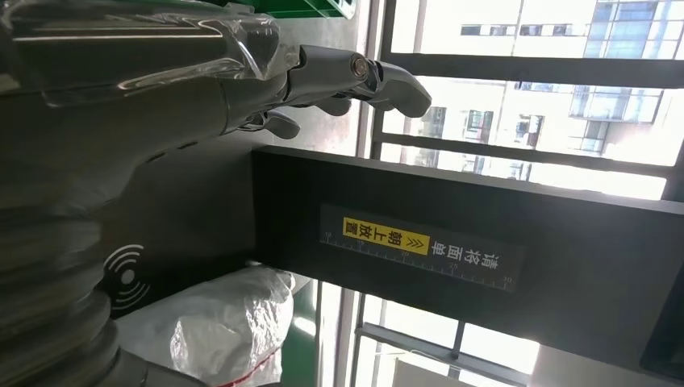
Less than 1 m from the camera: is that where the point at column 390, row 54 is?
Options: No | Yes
No
